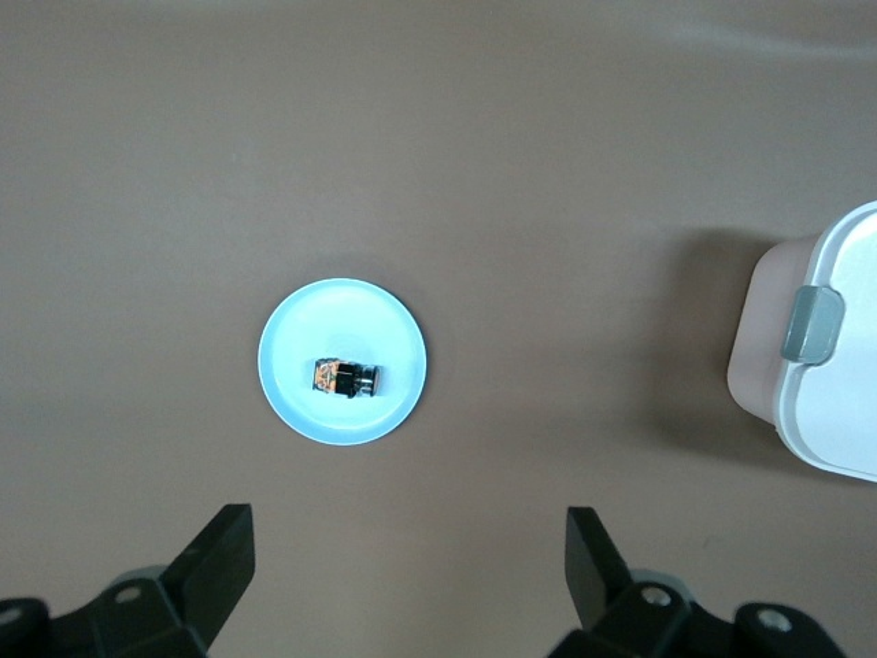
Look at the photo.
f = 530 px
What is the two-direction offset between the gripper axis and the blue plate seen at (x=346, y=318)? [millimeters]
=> Aligning the claw with the blue plate seen at (x=346, y=318) in the gripper's frame takes 99 mm left and 42 mm up.
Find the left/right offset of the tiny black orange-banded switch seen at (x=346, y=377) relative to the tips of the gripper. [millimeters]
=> The lateral shift required before the jaws line up with the tiny black orange-banded switch seen at (x=346, y=377) is 95 mm left.
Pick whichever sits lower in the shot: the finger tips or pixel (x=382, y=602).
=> In the shot, pixel (x=382, y=602) appears lower than the finger tips.
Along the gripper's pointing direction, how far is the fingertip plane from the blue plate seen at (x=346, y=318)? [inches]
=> The forward offset of the blue plate seen at (x=346, y=318) from the gripper's fingertips along the approach axis is 17.1 in.
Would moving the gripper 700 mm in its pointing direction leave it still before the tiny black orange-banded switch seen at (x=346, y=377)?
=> Nope.
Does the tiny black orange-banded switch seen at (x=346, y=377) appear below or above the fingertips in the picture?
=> The tiny black orange-banded switch seen at (x=346, y=377) appears above the fingertips in the picture.
